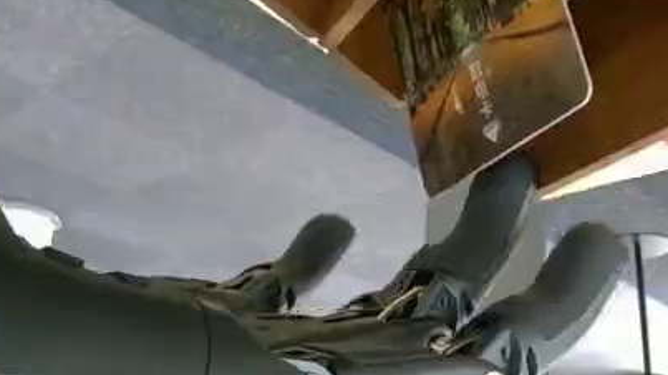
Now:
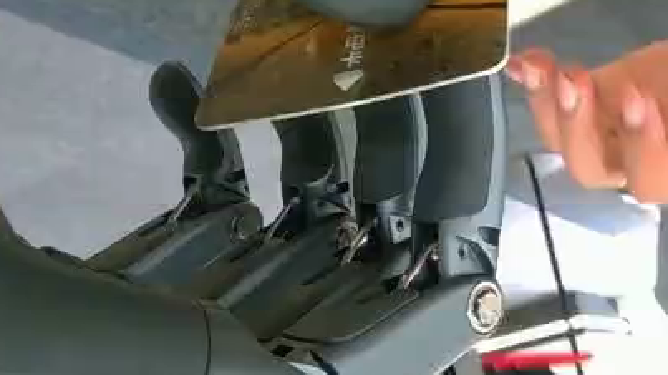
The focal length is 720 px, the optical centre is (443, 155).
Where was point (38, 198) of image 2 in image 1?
[155, 197]
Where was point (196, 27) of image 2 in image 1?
[326, 64]
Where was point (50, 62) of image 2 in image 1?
[186, 77]
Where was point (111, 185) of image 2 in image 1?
[222, 196]
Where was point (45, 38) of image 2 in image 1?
[186, 56]
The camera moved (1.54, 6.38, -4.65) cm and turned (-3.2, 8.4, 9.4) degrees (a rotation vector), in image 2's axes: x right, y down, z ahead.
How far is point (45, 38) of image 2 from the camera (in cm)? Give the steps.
Match in image 1: (186, 56)
Lens distortion: small
Corrected for the turn = (186, 56) rotated by (3.2, -8.4, -9.4) degrees = (40, 62)
Disparity in y = 62 - 38 = 24 px
Pixels from centre = 62 - 155 = -93 px
Depth = (focal length * move down - pixels from centre * move ahead) / disparity = (720 * 6.38 - (-93) * (-4.65)) / 24 = (4593.6 - 432.45) / 24 = 4161.15 / 24 = 173.4 cm
